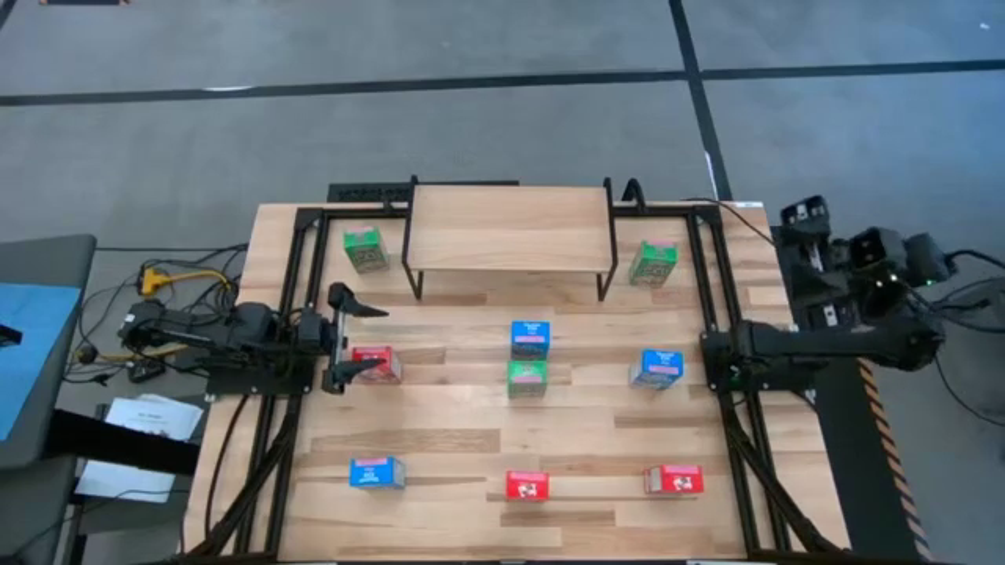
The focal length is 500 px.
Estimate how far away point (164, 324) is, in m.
0.860
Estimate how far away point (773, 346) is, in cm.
88.9
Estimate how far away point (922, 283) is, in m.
0.618
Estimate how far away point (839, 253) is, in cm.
62.7
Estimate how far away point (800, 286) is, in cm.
60.2
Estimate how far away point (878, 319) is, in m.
0.697
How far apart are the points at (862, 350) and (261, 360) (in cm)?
106.2
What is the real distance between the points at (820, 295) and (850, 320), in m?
0.042
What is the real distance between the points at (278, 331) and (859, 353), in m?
0.995
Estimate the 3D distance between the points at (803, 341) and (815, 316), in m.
0.315
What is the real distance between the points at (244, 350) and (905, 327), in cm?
104.0
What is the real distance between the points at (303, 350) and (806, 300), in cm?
74.1
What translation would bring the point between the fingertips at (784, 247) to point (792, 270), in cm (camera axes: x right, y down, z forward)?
0.3, 2.8, -1.1
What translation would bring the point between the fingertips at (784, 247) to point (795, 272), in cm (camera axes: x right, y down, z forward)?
0.7, 3.0, -1.0
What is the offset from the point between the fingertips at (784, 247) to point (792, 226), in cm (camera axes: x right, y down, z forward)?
1.8, -2.6, 1.5
